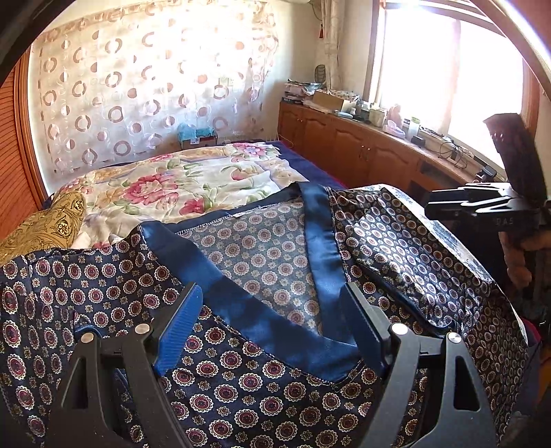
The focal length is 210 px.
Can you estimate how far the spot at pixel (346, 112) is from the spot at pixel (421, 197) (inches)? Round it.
35 in
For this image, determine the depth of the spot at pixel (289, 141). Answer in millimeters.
1913 mm
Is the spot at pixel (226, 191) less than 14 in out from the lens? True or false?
false
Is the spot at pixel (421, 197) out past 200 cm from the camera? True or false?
false
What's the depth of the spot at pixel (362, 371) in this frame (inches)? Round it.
5 in
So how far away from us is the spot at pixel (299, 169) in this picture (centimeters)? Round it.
103 cm
